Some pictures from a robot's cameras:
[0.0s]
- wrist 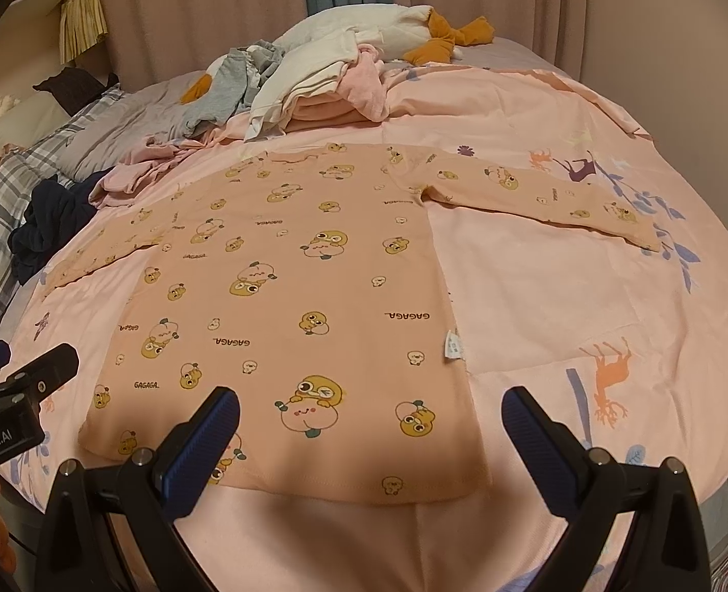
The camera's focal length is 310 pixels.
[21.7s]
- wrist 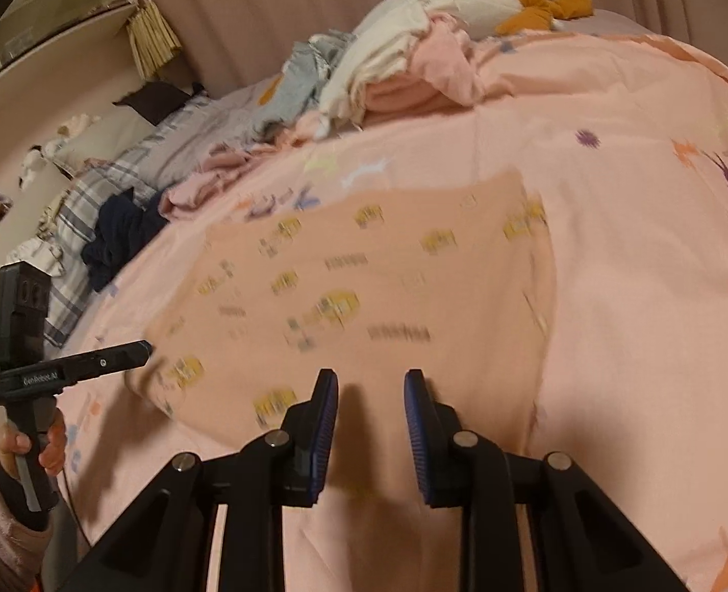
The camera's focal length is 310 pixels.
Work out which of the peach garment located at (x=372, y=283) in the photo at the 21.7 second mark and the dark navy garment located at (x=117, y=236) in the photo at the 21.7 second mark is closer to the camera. peach garment
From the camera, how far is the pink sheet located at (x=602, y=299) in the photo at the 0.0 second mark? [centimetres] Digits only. 23.6
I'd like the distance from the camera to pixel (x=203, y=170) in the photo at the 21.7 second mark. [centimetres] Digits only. 56.1
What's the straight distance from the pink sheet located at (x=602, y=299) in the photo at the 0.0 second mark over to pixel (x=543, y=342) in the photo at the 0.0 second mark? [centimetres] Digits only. 9.2
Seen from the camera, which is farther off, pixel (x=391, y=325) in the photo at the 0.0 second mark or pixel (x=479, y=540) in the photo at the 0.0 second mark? pixel (x=391, y=325) in the photo at the 0.0 second mark
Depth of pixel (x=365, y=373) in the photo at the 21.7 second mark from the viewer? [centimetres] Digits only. 16.0
